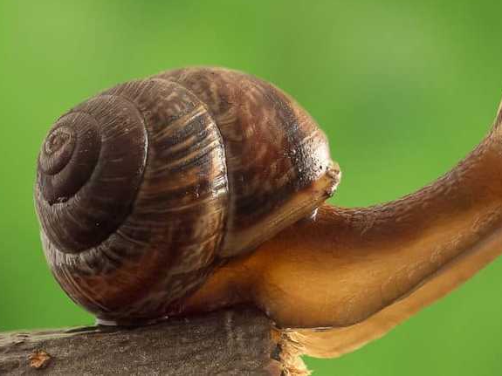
- What's the depth of the brown striped shell located at (168, 185) in this frame (m)? Leave out the unit.
= 0.089
- Roughly how far is pixel (115, 186) from the snail located at (265, 208) in the actual scene (m)? Leave out the unit.
= 0.011
- What's the camera depth reading for the snail located at (265, 208) (m)? Leave out the unit.
= 0.092
- Is pixel (115, 186) at less than 0.06 meters from the camera?
= no
- Compute the depth of pixel (215, 226) in camera coordinates. In m, please. Leave out the unit.
= 0.090
- i need the depth for pixel (498, 169)
In m, please. Leave out the unit.
= 0.099
